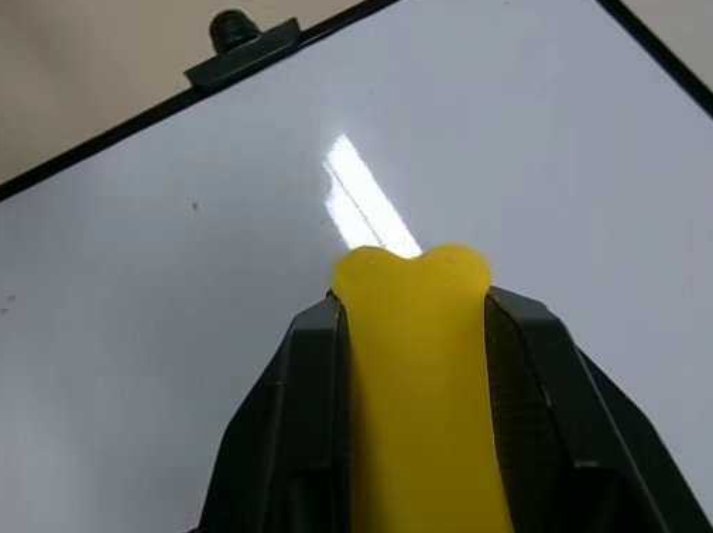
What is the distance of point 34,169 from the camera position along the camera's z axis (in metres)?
0.134

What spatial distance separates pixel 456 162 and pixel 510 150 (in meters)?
0.012

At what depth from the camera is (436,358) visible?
0.092 m

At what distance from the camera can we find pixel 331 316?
91 millimetres

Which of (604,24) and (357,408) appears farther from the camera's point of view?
(604,24)

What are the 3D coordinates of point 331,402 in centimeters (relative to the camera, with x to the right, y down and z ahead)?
(-0.3, 1.6, 6.7)

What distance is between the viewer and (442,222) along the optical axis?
0.122 meters

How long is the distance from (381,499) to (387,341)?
2.5 cm

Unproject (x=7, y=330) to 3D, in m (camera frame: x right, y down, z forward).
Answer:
(-0.075, 0.014, 0.119)

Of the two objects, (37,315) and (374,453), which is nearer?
(374,453)

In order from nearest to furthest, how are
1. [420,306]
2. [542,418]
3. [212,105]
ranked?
[542,418]
[420,306]
[212,105]

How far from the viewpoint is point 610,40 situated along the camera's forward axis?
0.131 metres

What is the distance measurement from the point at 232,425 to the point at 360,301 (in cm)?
3.6

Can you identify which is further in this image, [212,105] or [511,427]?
[212,105]

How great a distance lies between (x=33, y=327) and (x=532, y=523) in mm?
106

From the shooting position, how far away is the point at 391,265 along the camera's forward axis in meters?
0.102

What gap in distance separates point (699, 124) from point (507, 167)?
0.143ft

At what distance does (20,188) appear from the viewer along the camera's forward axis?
0.432ft

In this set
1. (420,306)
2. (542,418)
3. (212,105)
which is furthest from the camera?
(212,105)

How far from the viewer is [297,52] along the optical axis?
13.8 centimetres

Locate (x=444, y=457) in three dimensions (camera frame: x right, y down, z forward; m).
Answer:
(0.014, 0.030, 0.086)

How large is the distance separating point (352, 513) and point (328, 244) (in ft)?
0.187

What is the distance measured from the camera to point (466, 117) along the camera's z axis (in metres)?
0.129
